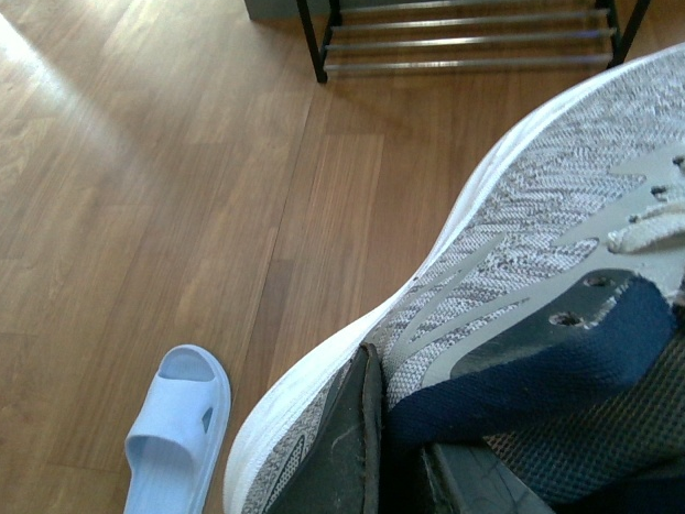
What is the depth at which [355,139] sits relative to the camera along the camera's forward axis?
727 mm

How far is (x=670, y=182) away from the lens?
10.1 centimetres

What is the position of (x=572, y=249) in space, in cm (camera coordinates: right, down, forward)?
(4.8, -0.2, 9.2)

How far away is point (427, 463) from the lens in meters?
0.063

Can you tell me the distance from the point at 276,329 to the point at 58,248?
0.428 m

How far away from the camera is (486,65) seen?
76.1cm

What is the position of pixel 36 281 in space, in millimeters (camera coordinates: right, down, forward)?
(-491, 39, 698)

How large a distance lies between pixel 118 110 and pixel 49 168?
0.575ft

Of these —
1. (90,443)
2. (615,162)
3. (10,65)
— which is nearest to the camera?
(615,162)

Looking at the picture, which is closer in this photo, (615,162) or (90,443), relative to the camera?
(615,162)

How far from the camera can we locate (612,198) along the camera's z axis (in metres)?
0.105

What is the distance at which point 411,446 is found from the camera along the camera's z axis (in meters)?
0.068

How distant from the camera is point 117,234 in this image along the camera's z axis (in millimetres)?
714

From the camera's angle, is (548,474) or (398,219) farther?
(398,219)

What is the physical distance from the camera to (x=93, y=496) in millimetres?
516

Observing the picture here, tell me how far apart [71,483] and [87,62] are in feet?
2.965

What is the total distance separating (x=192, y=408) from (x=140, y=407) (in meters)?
0.100
